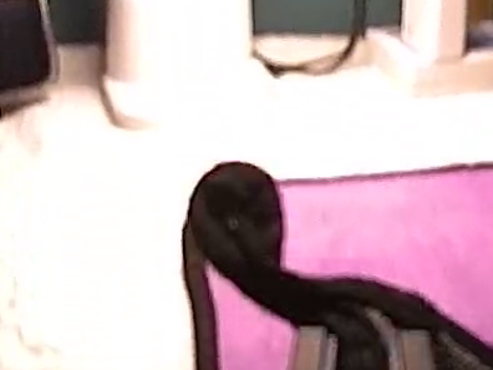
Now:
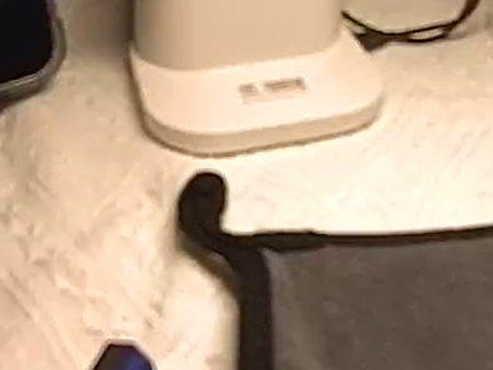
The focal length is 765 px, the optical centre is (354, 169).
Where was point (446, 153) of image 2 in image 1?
[322, 128]
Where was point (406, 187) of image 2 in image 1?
[291, 145]
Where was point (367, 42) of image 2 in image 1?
[273, 71]
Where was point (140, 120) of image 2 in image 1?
[110, 117]
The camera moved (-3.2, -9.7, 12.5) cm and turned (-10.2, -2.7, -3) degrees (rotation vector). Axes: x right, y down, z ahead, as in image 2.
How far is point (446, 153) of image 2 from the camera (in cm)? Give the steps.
Same point in image 1: (322, 128)
Lens distortion: small
Corrected for the turn = (322, 128) rotated by (10.2, 2.7, 3) degrees = (364, -12)
Parallax in y = -12 - 153 = -165 px
Pixels from centre = -12 - 169 = -181 px
Depth = (focal length · move down - pixels from centre · move ahead) / parallax = (765 · (-9.7) - (-181) · 12.5) / (-165) = (-7420.5 - (-2262.5)) / (-165) = -5158 / (-165) = 31.3 cm
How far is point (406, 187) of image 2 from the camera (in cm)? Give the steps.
Same point in image 1: (291, 145)
Lens distortion: small
Corrected for the turn = (291, 145) rotated by (10.2, 2.7, 3) degrees = (331, 4)
Parallax in y = 4 - 187 = -183 px
Pixels from centre = 4 - 169 = -165 px
Depth = (focal length · move down - pixels from centre · move ahead) / parallax = (765 · (-9.7) - (-165) · 12.5) / (-183) = (-7420.5 - (-2062.5)) / (-183) = -5358 / (-183) = 29.3 cm
